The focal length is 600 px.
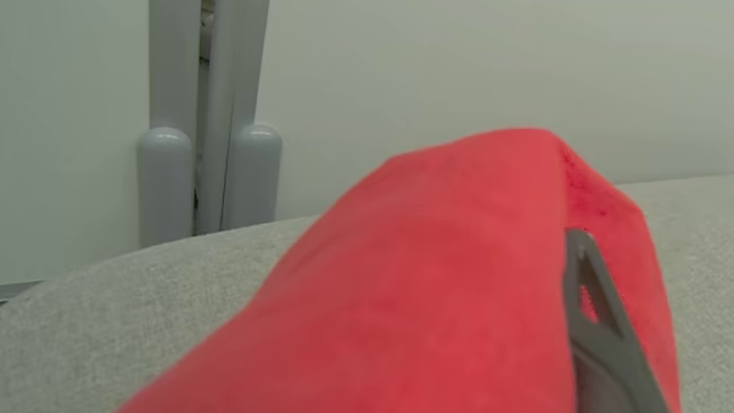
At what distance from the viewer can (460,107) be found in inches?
21.95

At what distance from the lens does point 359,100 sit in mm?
521

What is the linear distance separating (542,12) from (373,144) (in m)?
0.194

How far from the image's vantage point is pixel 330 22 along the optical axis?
46.9 cm

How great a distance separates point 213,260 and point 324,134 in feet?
0.943

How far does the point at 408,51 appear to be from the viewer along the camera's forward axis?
0.502 m

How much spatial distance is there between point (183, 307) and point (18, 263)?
354 millimetres

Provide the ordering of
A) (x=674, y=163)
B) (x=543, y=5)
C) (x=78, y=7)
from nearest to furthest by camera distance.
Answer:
(x=78, y=7)
(x=543, y=5)
(x=674, y=163)

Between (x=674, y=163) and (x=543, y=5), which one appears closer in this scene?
(x=543, y=5)

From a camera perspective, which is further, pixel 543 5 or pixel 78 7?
pixel 543 5

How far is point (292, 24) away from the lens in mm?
462

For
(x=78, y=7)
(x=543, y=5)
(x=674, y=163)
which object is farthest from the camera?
(x=674, y=163)

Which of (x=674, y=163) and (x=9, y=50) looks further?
(x=674, y=163)

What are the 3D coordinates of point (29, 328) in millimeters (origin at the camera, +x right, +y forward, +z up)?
(-115, 244, -43)

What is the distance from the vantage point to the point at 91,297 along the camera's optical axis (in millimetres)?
250

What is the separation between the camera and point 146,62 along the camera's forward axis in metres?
0.455

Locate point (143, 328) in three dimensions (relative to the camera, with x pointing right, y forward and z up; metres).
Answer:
(-0.074, 0.232, -0.042)

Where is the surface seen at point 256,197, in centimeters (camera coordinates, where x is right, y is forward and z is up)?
(-8.8, 53.8, 0.7)

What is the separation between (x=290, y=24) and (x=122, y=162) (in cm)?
16.2

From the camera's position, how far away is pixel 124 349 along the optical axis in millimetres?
225

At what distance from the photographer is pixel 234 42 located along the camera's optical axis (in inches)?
18.26

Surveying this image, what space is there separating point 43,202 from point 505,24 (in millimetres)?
382

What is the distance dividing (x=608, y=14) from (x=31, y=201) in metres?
0.498
